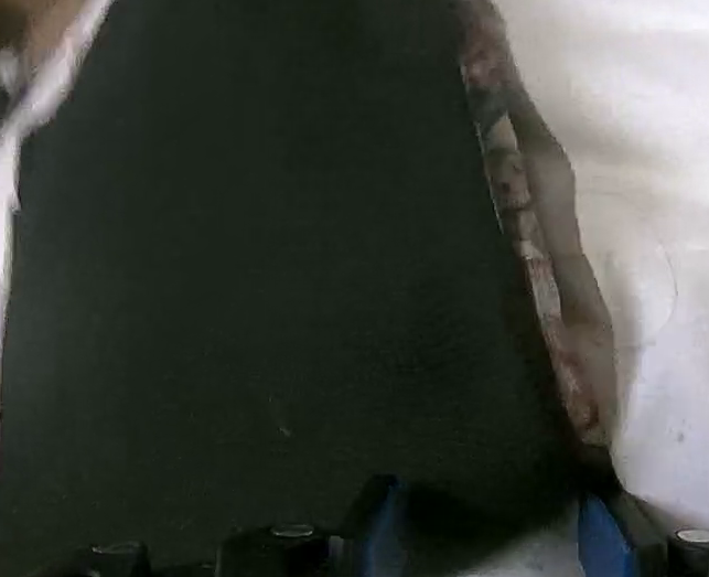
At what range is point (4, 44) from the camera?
0.748 m

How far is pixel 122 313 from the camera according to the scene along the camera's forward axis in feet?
0.894

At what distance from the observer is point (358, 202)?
18.4cm

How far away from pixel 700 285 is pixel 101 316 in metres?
0.211

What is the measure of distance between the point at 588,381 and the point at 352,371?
5.2 cm

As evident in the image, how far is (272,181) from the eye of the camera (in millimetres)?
208

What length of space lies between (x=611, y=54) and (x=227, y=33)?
11.8 centimetres

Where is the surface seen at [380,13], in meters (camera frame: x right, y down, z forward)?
(0.005, -0.069, 0.198)

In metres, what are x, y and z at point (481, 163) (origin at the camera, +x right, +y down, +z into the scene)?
(0.026, -0.026, 0.169)

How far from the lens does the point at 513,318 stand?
0.152 metres

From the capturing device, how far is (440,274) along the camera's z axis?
0.539ft

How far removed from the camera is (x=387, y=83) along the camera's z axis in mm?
190

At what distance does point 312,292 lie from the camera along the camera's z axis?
7.41 inches

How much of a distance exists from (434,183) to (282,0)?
87 millimetres

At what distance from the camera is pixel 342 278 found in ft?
0.596

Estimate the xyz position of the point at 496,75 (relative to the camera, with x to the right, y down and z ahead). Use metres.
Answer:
(0.031, -0.049, 0.179)
